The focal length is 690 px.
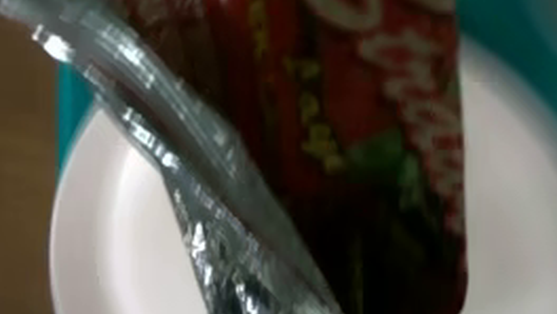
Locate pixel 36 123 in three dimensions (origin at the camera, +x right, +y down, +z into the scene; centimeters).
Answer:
(-9.3, -1.4, 27.9)

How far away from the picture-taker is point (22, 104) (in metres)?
0.279

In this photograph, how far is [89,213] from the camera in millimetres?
254

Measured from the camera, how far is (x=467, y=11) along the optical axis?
0.216m

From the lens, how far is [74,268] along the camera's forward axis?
0.856 ft

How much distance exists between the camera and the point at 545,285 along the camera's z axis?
220mm

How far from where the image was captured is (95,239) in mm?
259

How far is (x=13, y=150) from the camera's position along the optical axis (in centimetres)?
28.5

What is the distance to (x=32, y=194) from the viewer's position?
287mm

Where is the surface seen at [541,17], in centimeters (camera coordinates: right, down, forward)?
(8.4, -4.4, 20.9)

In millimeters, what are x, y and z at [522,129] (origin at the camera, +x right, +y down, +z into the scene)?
(78, -9, 211)

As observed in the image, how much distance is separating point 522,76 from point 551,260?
0.200 ft

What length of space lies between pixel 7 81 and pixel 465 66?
177mm

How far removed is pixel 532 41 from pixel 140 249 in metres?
0.157

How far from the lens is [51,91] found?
0.274 meters
